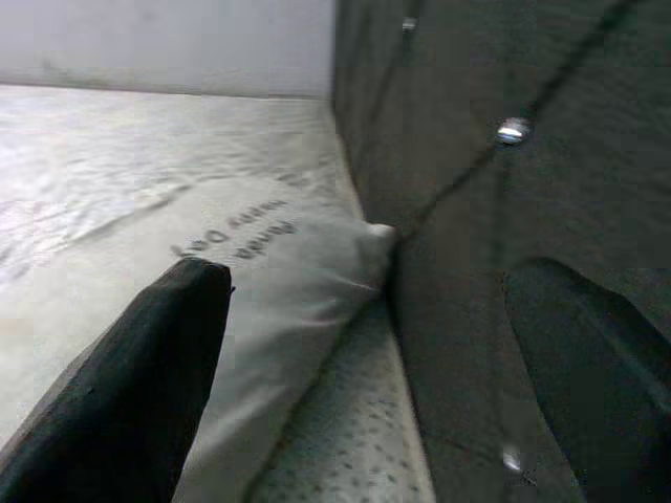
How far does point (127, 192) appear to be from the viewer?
80.7cm

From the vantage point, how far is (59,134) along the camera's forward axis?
0.975 meters

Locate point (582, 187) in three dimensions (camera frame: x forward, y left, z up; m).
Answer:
(0.215, -0.122, 0.031)

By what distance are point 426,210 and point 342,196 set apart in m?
0.417

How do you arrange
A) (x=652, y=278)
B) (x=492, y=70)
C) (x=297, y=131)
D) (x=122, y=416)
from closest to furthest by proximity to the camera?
(x=122, y=416), (x=652, y=278), (x=492, y=70), (x=297, y=131)

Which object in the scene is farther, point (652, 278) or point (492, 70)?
point (492, 70)

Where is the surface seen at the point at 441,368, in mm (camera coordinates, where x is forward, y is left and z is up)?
(397, -96, -111)

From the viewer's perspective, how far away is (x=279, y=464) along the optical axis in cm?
42.6

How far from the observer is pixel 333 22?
3.754 feet

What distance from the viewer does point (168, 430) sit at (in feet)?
0.229

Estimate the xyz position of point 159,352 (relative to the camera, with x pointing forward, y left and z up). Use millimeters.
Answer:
(66, 28, -16)

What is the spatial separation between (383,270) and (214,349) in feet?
1.570

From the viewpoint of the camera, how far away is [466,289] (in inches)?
13.53

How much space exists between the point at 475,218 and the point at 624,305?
0.849ft

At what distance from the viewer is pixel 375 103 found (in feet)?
2.177

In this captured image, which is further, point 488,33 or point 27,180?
point 27,180

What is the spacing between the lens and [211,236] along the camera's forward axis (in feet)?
1.459

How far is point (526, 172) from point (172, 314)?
0.246 m

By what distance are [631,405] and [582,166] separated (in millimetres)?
183

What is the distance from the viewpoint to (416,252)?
471 millimetres

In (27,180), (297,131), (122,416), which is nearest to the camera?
(122,416)

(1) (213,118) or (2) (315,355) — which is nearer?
(2) (315,355)

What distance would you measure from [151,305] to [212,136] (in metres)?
1.020
